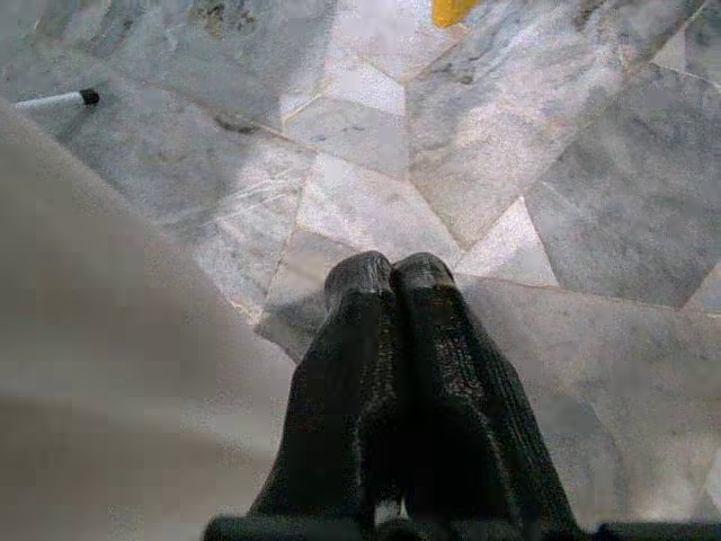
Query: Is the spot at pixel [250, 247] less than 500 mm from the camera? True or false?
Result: false
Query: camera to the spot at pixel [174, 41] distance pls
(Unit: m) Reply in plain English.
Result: Relative to the camera, the spot at pixel [174, 41] sits at a depth of 0.899 m.
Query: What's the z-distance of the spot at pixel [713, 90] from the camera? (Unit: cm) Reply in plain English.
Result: From the viewpoint of this photo, the spot at pixel [713, 90] is 82.4 cm away.
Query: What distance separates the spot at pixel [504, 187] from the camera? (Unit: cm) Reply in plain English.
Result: The camera is separated from the spot at pixel [504, 187] by 77.2 cm.
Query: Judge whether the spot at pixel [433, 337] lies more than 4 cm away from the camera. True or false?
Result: true
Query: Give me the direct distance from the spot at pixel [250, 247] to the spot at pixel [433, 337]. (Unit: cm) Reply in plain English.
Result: Going straight from the spot at pixel [250, 247] to the spot at pixel [433, 337] covers 71.0 cm.
